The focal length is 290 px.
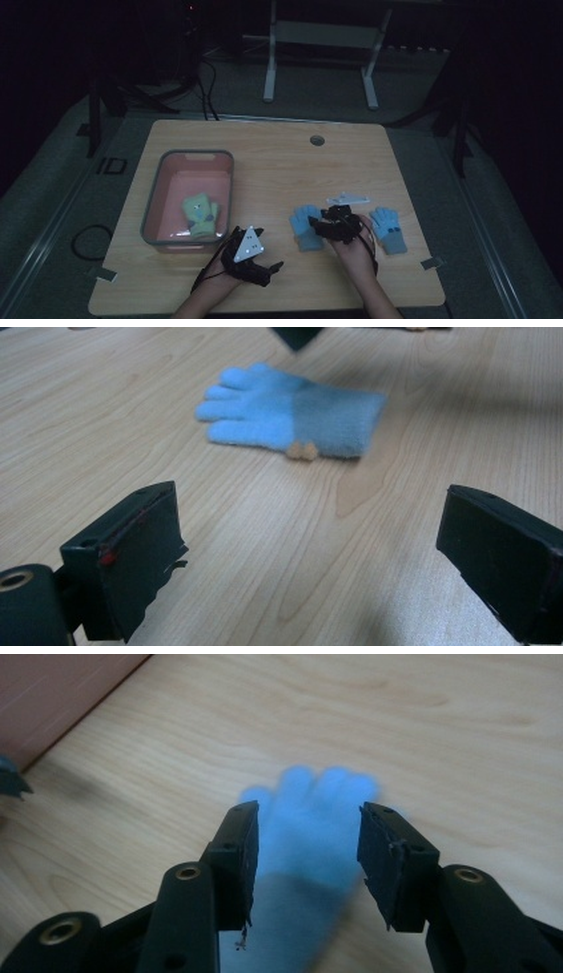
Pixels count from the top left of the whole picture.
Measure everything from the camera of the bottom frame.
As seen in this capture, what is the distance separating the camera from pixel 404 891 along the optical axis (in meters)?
0.071

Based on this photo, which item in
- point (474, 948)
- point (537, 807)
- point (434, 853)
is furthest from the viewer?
point (537, 807)

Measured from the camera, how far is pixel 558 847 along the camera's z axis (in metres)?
0.142

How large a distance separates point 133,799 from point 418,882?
177mm

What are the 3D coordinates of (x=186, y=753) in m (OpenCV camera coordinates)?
(-0.066, -0.042, 0.201)

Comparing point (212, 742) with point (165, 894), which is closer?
point (165, 894)

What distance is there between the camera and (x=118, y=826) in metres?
0.179

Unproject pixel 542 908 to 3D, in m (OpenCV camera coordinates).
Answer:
(0.119, 0.043, 0.130)

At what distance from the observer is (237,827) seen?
3.30 inches

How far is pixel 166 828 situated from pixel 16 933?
0.307ft

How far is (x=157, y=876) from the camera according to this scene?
16.0cm

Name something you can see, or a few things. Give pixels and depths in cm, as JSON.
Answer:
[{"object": "glove", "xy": [319, 787], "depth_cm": 16.8}]

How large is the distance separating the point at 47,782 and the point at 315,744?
0.191m

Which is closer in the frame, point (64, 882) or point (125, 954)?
point (125, 954)

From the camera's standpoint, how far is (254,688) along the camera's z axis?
0.224 m

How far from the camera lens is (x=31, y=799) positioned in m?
0.198

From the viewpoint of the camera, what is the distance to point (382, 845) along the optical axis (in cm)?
8.1

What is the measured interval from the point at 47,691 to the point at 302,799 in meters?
0.195
